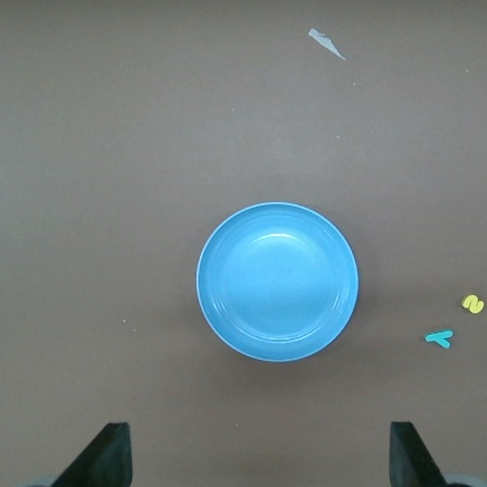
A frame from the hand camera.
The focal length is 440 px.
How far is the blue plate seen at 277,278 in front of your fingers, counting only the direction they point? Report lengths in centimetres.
~39.4 cm.
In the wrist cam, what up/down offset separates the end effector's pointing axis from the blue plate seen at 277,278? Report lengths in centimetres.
Up: 1.2 cm.
